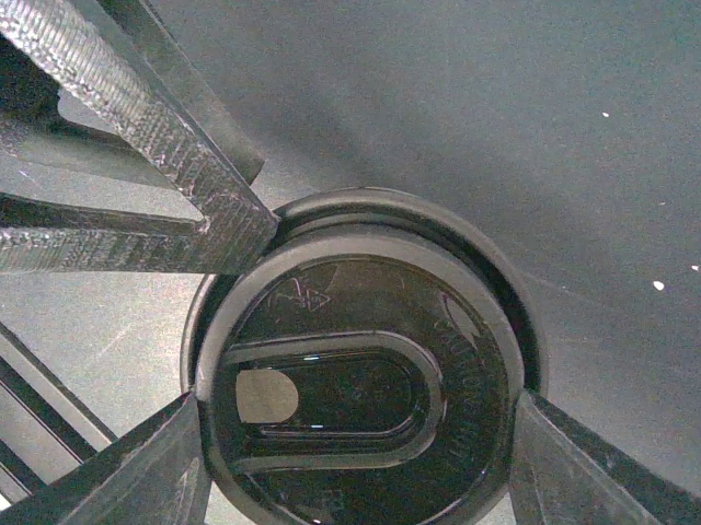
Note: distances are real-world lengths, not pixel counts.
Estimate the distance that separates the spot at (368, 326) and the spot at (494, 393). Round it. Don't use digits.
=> three centimetres
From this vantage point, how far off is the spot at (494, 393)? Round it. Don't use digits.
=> nine centimetres
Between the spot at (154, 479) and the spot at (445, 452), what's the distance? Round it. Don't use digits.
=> six centimetres
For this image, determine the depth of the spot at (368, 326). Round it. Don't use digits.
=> nine centimetres
